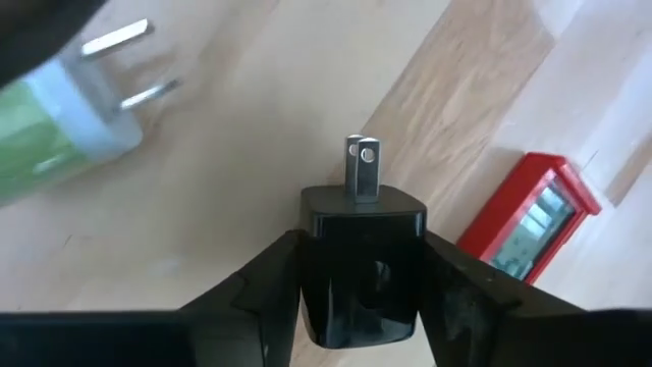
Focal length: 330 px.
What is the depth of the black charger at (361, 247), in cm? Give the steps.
Actual size ≈ 5.9 cm
Endpoints: (356, 347), (367, 137)
Size in the image = √((367 - 356)² + (347 - 137)²) = 210 px
Distance = focal length × actual size / size in the image = 330 × 5.9 / 210 = 9.3 cm
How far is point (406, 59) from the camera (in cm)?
11.1
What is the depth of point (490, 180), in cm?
13.3
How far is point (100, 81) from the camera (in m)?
0.073
